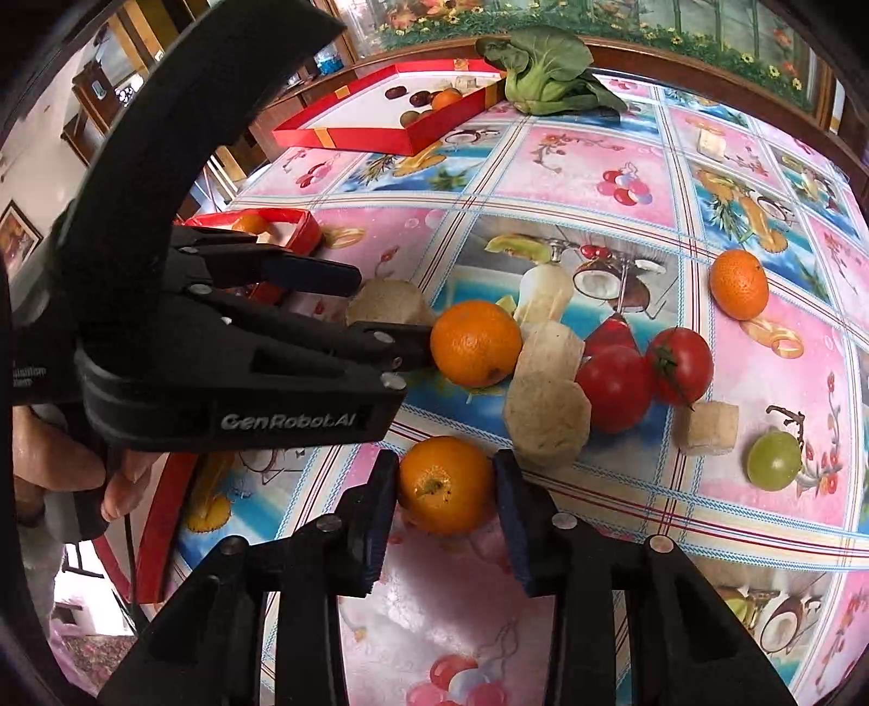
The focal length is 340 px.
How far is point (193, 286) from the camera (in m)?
0.07
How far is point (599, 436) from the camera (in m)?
0.12
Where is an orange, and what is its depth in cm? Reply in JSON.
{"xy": [475, 341], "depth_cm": 12.2}
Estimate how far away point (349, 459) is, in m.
0.14
